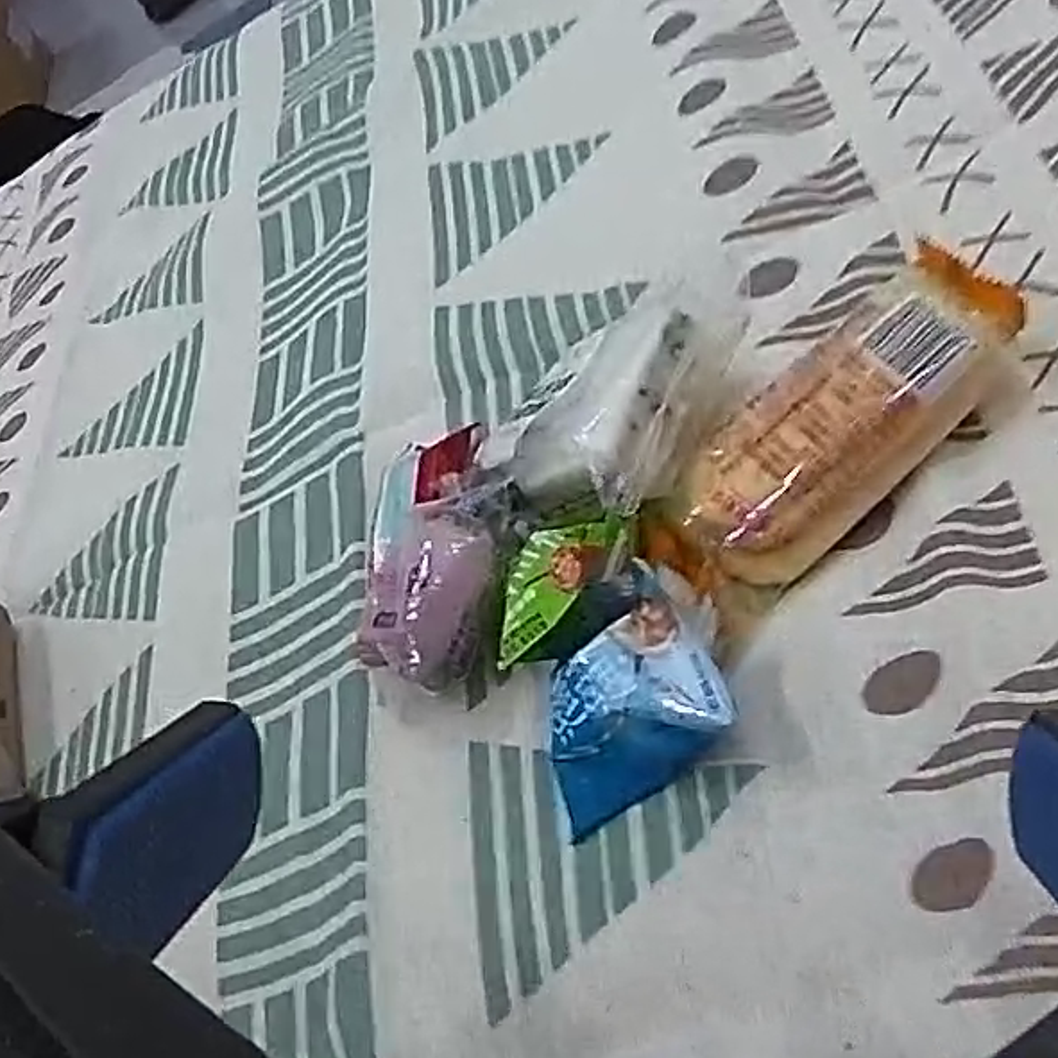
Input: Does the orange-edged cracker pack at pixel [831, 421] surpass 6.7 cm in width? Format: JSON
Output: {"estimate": false}
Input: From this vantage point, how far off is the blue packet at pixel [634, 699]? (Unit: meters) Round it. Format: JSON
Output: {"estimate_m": 0.27}
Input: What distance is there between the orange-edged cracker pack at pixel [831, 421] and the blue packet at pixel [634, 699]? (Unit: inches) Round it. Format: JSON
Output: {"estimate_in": 3}
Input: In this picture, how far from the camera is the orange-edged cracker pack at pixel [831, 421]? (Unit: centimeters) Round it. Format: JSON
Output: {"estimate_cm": 30}
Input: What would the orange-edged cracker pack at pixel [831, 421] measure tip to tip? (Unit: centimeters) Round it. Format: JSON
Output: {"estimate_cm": 9}
